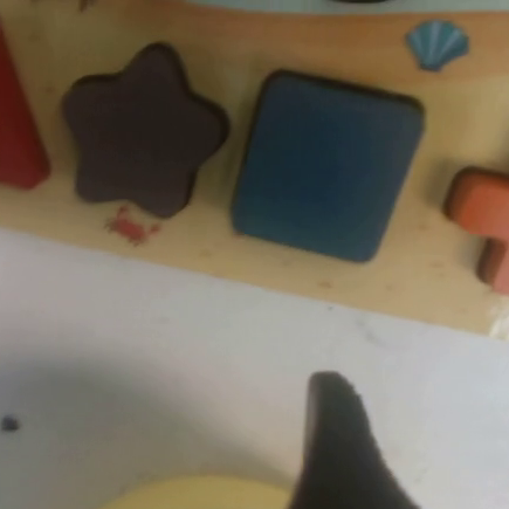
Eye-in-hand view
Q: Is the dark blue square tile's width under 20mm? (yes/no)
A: no
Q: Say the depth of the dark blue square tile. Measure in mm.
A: 149
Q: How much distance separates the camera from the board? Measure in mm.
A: 167
